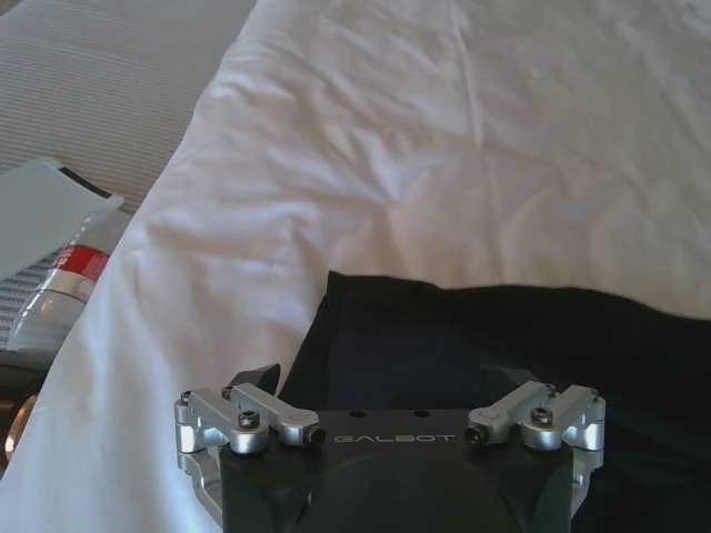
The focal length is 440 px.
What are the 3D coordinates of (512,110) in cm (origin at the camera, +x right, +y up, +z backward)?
(19.6, 20.6, -55.2)

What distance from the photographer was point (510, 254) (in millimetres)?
379

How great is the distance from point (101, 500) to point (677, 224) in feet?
1.90

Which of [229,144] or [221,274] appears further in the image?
[229,144]

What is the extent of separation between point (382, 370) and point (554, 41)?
0.76m

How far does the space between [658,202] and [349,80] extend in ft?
1.29

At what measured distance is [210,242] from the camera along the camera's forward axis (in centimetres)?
33.6

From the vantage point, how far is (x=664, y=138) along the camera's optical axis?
62.9cm

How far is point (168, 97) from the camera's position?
0.72m

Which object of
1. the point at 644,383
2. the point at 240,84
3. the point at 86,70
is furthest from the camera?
the point at 86,70

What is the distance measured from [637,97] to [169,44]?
830 millimetres

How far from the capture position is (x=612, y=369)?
0.31 metres

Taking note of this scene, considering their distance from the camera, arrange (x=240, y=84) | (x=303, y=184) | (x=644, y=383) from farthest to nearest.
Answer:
1. (x=240, y=84)
2. (x=303, y=184)
3. (x=644, y=383)

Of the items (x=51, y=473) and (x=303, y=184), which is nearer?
(x=51, y=473)

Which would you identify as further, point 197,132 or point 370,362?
point 197,132

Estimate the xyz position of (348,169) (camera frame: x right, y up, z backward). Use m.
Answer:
(-0.009, 0.098, -0.414)

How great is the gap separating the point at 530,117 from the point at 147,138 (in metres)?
0.54

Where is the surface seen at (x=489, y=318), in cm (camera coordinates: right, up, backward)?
(9.6, -3.3, -32.0)

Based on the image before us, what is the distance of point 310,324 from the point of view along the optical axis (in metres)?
0.31

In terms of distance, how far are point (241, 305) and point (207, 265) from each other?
43 mm

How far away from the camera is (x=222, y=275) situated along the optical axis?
320 mm

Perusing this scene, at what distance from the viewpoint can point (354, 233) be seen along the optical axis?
14.66 inches

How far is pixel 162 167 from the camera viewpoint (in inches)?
24.44
